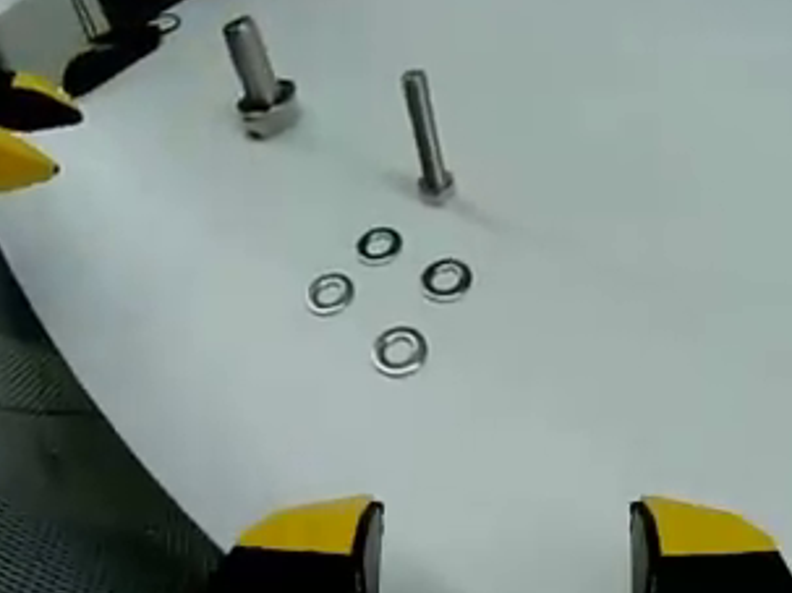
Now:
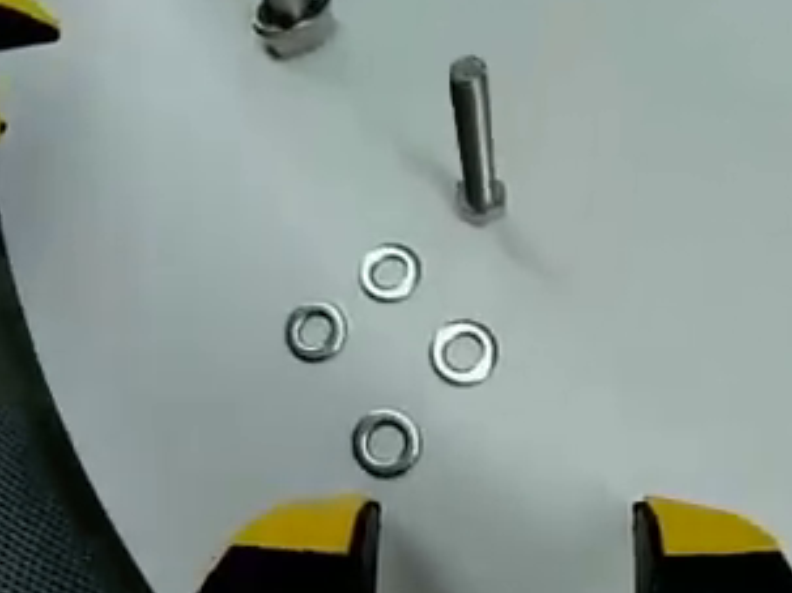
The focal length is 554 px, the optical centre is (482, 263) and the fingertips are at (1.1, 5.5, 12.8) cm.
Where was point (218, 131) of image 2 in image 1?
[220, 192]
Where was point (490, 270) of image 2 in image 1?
[456, 232]
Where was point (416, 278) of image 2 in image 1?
[399, 245]
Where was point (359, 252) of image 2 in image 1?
[351, 236]
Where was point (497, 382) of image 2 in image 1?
[475, 295]
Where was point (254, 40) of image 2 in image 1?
[237, 127]
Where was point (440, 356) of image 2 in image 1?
[428, 287]
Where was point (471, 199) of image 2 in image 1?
[429, 185]
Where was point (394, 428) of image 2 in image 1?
[402, 342]
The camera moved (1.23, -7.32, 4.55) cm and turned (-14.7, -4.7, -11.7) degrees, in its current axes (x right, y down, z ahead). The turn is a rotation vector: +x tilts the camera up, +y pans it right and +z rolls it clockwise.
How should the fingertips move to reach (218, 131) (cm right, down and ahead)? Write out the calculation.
In image 1: (220, 192)
Lens distortion: large, but it mostly cancels out here
Corrected for the turn = (220, 192) rotated by (14.7, 4.7, 11.7) degrees = (290, -6)
Disparity in y = -6 - 131 = -137 px
Pixels from centre = -6 - 263 = -269 px
Depth = (focal length × move down - pixels from centre × move ahead) / disparity = (554 × (-7.32) - (-269) × 4.55) / (-137) = (-4055.28 - (-1223.95)) / (-137) = -2831.33 / (-137) = 20.7 cm
Right of the camera ≈ -11.0 cm
Down from the camera ≈ -5.5 cm
From the fingertips = (right, down, depth) - fingertips = (-11.0, -5.5, 20.7) - (1.1, 5.5, 12.8) = (-12.1, -11.0, 7.9) cm
Between the fingers? no
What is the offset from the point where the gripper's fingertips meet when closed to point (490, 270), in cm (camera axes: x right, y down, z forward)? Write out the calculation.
In image 1: (456, 232)
Lens distortion: small
Corrected for the turn = (456, 232) rotated by (14.7, 4.7, 11.7) degrees = (523, 85)
Disparity in y = 85 - 270 = -185 px
Pixels from centre = 85 - 263 = -178 px
Depth = (focal length × move down - pixels from centre × move ahead) / disparity = (554 × (-7.32) - (-178) × 4.55) / (-185) = (-4055.28 - (-809.9)) / (-185) = -3245.38 / (-185) = 17.5 cm
Right of the camera = (x - centre x) × depth / focal length = (490 - 482) × 17.5 / 554 = 0.3 cm
Down from the camera = (y - centre y) × depth / focal length = (270 - 263) × 17.5 / 554 = 0.2 cm
From the fingertips = (right, down, depth) - fingertips = (0.3, 0.2, 17.5) - (1.1, 5.5, 12.8) = (-0.8, -5.3, 4.7) cm
Between the fingers? no
